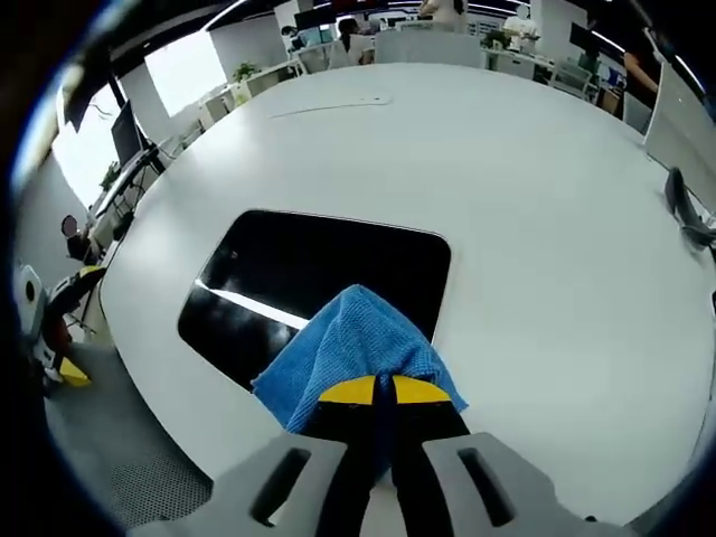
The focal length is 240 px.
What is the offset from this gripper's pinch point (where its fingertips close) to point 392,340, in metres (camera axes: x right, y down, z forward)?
(-0.001, -0.022, -0.017)

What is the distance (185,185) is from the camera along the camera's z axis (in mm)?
352

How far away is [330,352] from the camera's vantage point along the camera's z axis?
0.112 meters

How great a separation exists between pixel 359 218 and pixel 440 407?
0.540 feet

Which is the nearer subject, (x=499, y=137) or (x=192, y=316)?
(x=192, y=316)

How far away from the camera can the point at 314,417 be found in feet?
0.233

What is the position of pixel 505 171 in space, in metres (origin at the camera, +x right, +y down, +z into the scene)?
(0.151, -0.114, 0.218)

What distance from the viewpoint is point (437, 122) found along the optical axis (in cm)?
29.6

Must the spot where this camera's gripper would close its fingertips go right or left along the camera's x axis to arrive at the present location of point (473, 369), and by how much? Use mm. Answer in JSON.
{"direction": "right", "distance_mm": 52}

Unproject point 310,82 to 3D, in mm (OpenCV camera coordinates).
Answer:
(-228, -709, 642)

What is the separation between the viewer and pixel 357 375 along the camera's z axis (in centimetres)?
10.6

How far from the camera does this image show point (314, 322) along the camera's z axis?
0.126 metres

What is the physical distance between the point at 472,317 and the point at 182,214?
1.383 ft

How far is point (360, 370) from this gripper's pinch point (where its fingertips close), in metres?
0.028

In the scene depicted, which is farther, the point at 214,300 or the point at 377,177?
the point at 377,177

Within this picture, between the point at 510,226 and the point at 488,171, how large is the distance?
0.270ft

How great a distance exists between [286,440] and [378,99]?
1.735 feet

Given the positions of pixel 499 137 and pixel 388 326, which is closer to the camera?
pixel 388 326

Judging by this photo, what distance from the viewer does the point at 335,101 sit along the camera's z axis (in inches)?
16.52

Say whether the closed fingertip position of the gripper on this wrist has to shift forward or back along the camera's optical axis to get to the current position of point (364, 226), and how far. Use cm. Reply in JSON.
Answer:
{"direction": "forward", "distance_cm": 6.6}

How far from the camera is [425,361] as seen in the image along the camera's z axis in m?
0.106

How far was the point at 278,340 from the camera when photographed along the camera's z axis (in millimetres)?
151

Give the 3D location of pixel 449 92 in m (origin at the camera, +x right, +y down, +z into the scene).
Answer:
(0.171, -0.400, 0.388)

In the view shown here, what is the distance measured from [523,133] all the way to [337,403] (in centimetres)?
41.5

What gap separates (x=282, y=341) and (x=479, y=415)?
138 millimetres

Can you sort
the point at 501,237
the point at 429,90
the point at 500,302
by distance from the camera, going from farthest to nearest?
the point at 429,90
the point at 501,237
the point at 500,302

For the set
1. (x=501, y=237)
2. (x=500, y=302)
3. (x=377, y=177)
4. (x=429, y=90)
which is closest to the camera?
(x=500, y=302)
